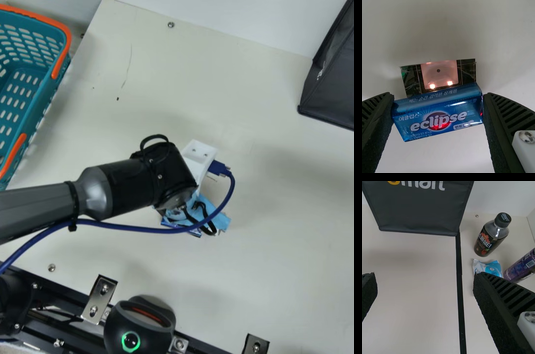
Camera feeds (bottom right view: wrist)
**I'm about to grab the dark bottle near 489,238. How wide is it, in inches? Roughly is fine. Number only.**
3

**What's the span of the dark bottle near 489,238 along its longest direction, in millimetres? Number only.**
163

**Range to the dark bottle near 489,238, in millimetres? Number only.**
418

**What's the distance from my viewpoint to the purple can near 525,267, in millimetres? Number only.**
388

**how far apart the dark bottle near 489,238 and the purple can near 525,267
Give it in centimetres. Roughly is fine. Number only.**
13

